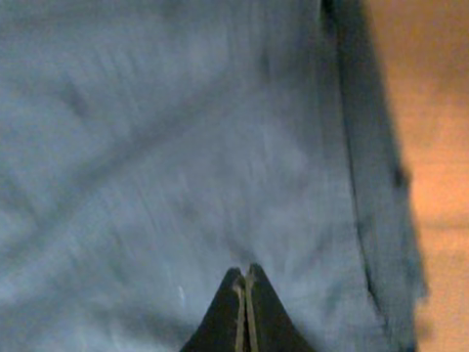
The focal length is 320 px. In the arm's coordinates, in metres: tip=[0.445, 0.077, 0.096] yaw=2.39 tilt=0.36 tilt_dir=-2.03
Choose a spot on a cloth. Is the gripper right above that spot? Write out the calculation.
Cloth: pixel (163, 146)
Where the gripper would land: (261, 217)
Gap right in the picture ≈ -0.061 m
Gap up in the picture ≈ 0.044 m
Picture right, in the arm's axes = (cos(yaw), sin(yaw)) = (cos(2.39), sin(2.39)) = (-0.731, 0.683)
Picture up, in the arm's axes = (-sin(yaw), cos(yaw)) = (-0.683, -0.731)
Move = gap right × picture right + gap up × picture up = -0.061 × (-0.731, 0.683) + 0.044 × (-0.683, -0.731) = (0.015, -0.074) m
New position = tip + move = (0.445, 0.077) + (0.015, -0.074) = (0.460, 0.003) m
Distance to move = √(0.015² + (-0.074)²) = 0.076 m
Lined up (within 0.02 m)? 0.076 ≥ 0.02, so no
